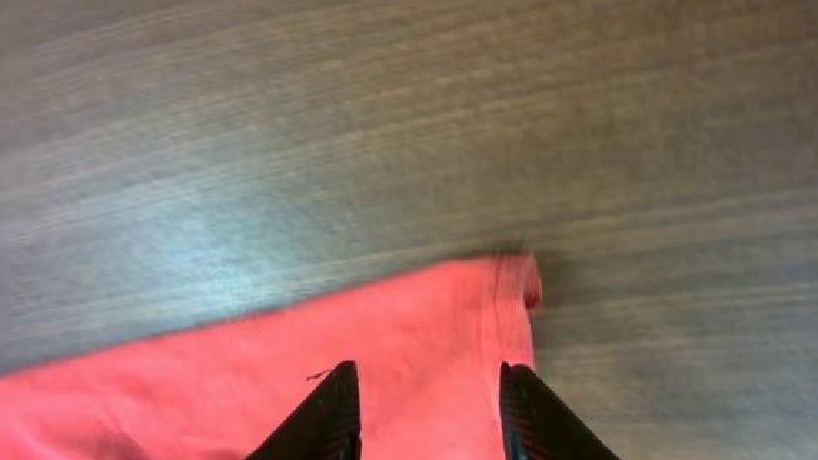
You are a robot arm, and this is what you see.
How far across, left or right, is the red cloth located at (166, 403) from the jaws? Tell me briefly.

About 10.7 cm left.

Which vertical adjustment, up or down in the camera picture, aims the jaws straight at the red cloth? Tell me briefly.

The answer is down.

How far must you still advance to be level with the red cloth? Tell me briefly.

Something like 6.0 cm.

